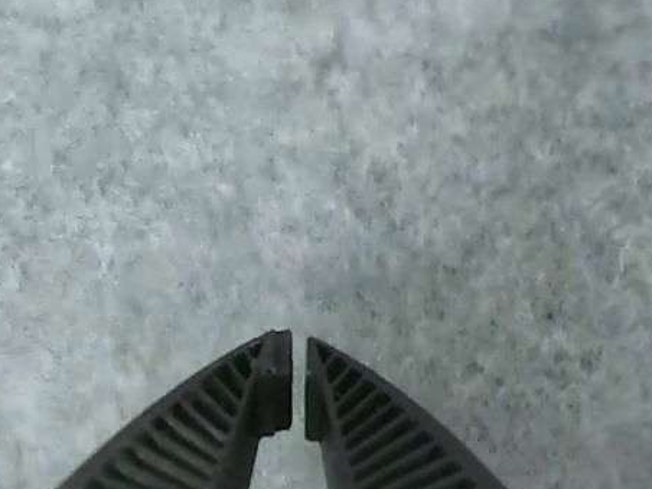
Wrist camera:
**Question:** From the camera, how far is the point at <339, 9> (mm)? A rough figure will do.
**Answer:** 166

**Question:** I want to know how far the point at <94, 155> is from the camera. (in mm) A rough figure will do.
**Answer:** 164

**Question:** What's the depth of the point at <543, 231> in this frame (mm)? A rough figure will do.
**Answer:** 149

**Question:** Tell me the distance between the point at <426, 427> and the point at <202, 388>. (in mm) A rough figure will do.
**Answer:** 38

